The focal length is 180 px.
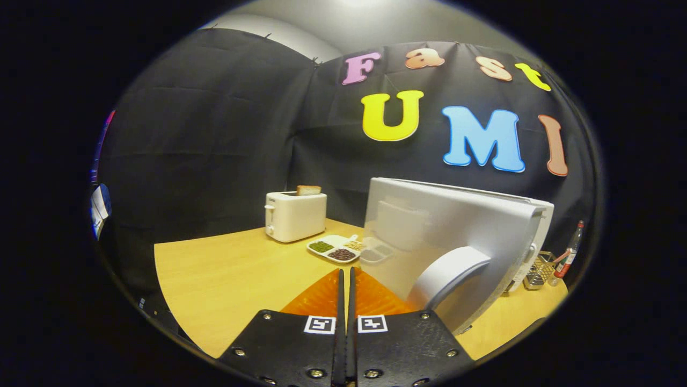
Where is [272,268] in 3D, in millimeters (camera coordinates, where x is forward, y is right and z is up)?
(362, -182, -185)

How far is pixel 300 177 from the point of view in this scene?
92.7cm

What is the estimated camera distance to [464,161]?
1.722 ft

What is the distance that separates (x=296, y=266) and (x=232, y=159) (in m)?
0.664

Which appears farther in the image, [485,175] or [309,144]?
[309,144]

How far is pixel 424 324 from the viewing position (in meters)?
0.057

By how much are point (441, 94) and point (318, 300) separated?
0.842 meters

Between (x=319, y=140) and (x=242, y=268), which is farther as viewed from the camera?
(x=319, y=140)

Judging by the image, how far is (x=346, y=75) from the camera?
0.788 m

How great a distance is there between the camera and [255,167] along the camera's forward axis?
791 millimetres

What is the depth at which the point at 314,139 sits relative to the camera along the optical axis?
87.5cm

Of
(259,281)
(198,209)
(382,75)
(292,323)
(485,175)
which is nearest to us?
(292,323)

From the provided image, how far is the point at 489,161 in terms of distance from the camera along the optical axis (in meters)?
0.465

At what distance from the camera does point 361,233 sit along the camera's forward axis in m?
0.686

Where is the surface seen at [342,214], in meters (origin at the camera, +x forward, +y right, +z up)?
(0.833, -0.031, -0.077)

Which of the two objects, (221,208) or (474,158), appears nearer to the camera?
(474,158)

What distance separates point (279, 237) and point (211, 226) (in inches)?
18.31

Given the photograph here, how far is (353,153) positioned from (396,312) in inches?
30.18

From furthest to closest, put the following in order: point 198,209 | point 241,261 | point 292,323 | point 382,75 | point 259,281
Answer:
point 382,75, point 198,209, point 241,261, point 259,281, point 292,323

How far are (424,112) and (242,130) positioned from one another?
841 millimetres

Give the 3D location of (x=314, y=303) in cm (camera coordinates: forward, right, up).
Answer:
(8.7, -2.1, -7.1)

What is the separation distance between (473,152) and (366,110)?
20.60 inches

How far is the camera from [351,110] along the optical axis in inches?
30.33
